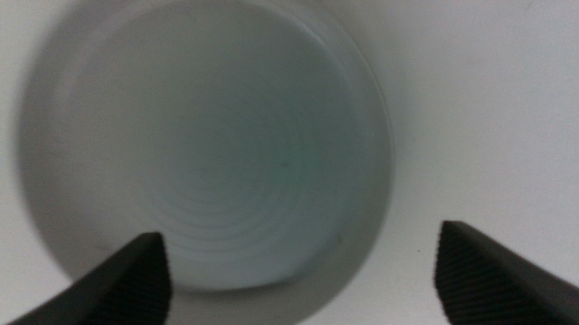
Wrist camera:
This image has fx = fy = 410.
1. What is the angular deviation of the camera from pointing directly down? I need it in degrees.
10
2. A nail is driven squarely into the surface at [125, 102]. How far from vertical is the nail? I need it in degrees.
3
